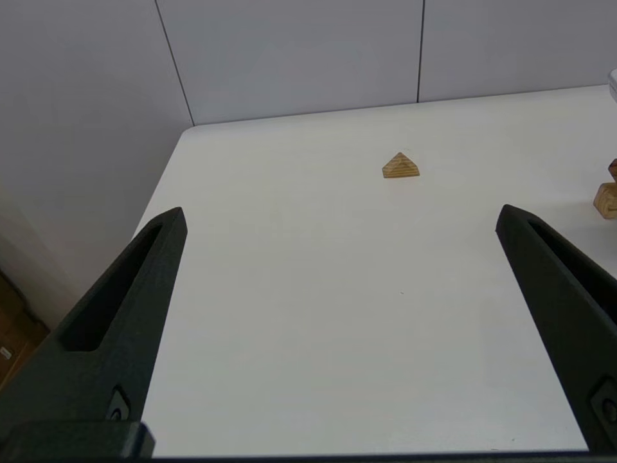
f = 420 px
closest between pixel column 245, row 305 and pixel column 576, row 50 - pixel column 245, row 305
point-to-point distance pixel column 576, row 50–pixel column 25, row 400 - 82.6 cm
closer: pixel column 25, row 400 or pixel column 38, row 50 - pixel column 25, row 400
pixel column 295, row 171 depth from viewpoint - 58.8 cm
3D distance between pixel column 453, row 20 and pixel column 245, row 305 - 53.5 cm
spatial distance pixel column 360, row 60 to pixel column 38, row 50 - 50.9 cm
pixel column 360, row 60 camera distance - 66.9 cm
